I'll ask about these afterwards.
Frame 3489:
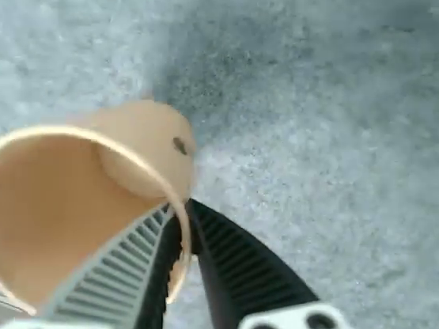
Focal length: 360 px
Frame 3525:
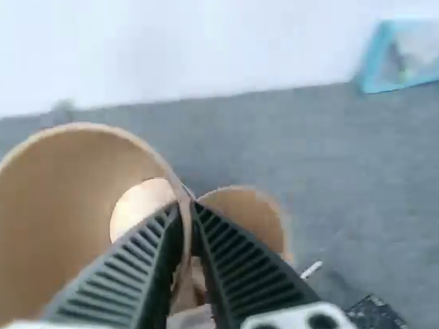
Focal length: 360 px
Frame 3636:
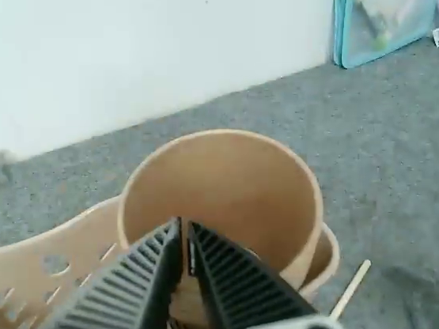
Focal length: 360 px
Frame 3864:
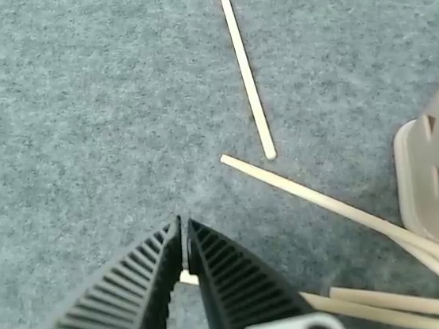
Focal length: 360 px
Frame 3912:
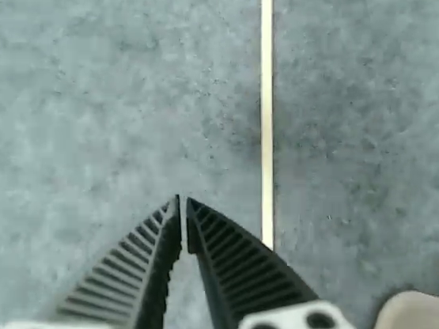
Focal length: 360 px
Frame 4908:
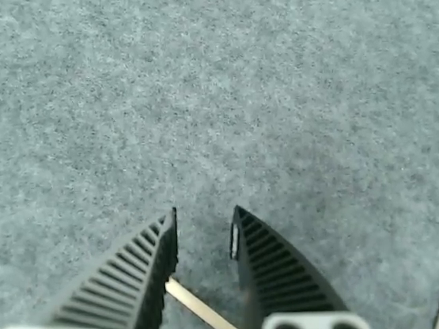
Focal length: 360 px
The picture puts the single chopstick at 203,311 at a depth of 5.9 in.
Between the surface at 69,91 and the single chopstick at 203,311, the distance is 4.7 in.
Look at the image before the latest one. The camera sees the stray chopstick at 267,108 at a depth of 7.8 in.
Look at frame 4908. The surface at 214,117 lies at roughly 6.9 in from the camera.
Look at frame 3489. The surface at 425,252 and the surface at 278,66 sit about 5.8 in from each other.
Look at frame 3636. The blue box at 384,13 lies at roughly 21.7 in from the camera.
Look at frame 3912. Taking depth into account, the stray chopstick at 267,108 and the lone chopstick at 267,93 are 0.3 in apart.
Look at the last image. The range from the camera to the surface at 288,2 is 7.8 in.
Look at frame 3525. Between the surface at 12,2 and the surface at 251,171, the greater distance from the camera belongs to the surface at 251,171.
